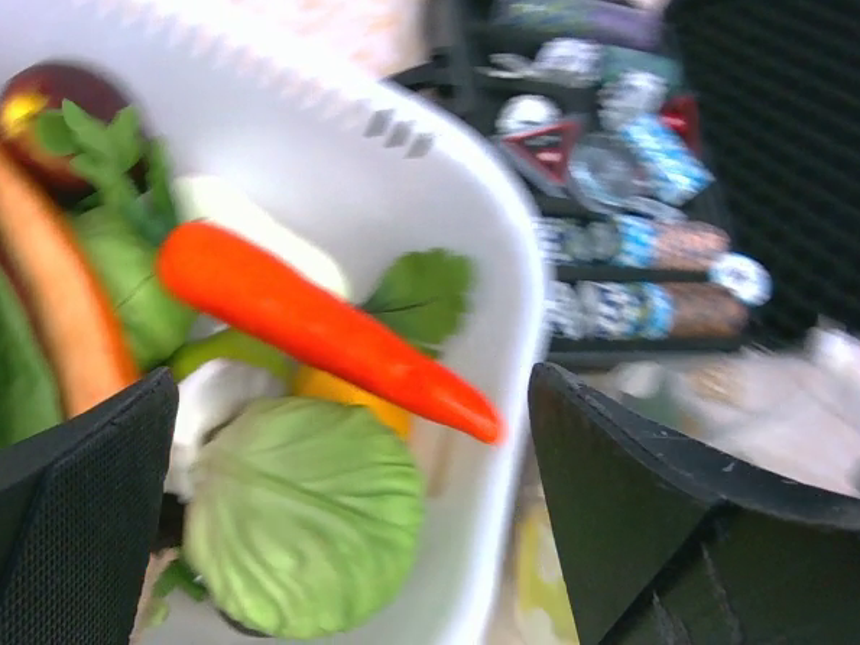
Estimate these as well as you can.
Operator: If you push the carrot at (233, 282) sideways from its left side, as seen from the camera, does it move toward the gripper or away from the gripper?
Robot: Toward the gripper.
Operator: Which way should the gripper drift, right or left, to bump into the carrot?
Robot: Left.
